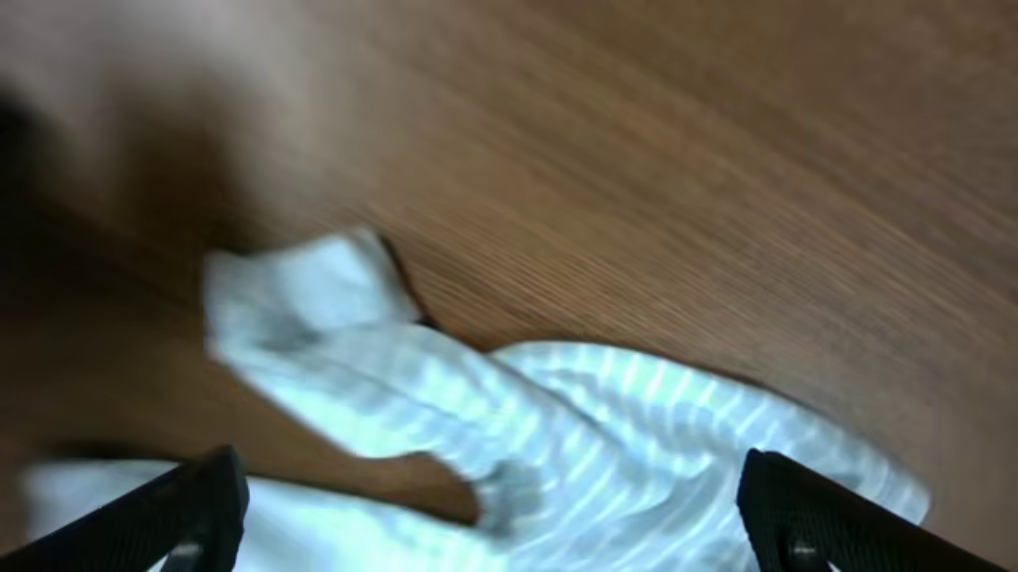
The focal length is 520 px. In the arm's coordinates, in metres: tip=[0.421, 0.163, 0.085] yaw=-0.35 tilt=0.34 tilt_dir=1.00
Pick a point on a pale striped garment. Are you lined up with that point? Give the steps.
Pale striped garment: at (595, 436)
Going straight down, the gripper lands at: (485, 357)
Offset right in the image ≈ 0.039 m
Offset up in the image ≈ -0.029 m
Image right, in the arm's axes = (cos(yaw), sin(yaw)) = (cos(-0.35), sin(-0.35)) = (0.939, -0.343)
Image up, in the arm's axes = (-sin(yaw), cos(yaw)) = (0.343, 0.939)
Move = offset right · image right + offset up · image up = 0.039 · (0.939, -0.343) + (-0.029) · (0.343, 0.939) = (0.027, -0.041) m
New position = tip + move = (0.421, 0.163) + (0.027, -0.041) = (0.448, 0.122) m
Length of the move = √(0.027² + (-0.041)²) = 0.049 m
Lined up (within 0.02 m)? 0.049 ≥ 0.02, so no
